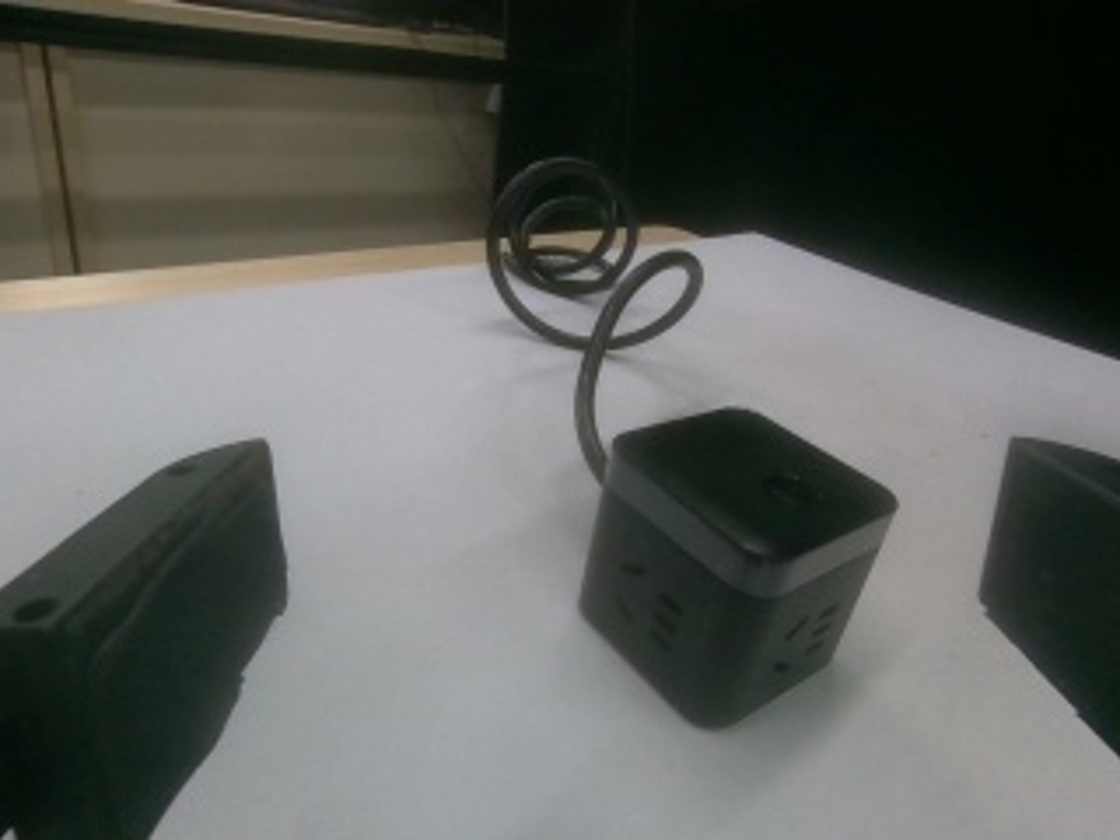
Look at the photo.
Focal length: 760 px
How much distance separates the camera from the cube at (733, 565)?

6.7 inches

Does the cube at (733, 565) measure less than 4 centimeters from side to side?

no

